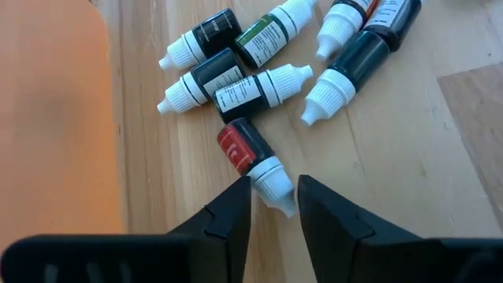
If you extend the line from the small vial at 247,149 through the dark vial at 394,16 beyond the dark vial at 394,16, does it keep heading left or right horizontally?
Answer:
Right
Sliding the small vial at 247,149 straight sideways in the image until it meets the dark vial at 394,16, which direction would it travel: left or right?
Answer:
Right
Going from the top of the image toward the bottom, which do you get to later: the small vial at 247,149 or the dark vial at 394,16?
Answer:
The small vial
